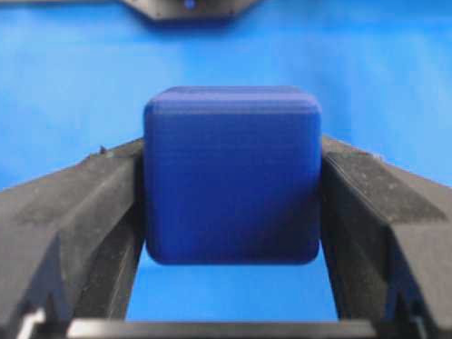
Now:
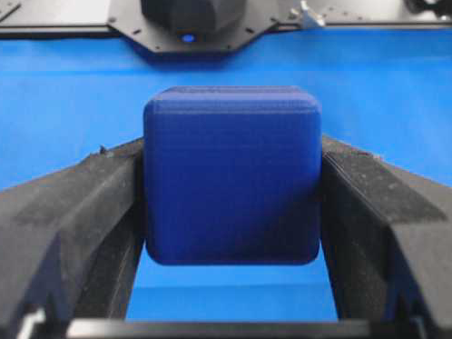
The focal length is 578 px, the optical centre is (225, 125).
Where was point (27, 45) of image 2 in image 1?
[25, 14]
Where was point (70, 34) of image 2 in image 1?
[68, 1]
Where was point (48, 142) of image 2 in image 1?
[49, 114]
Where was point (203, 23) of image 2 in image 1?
out of view
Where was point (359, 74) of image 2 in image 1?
[366, 37]
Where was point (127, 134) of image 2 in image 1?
[128, 105]
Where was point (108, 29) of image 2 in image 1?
out of view
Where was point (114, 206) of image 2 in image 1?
on the gripper
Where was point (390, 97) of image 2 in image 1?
[398, 61]
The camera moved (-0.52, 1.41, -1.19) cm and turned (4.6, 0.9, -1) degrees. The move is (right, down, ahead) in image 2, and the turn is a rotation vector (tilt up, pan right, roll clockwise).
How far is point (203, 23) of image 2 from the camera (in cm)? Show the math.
Same point in image 1: out of view, so can't triangulate
Estimated depth ~ 62.4 cm
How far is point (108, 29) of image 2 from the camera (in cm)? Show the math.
Same point in image 1: out of view, so can't triangulate
Estimated depth ~ 64.2 cm
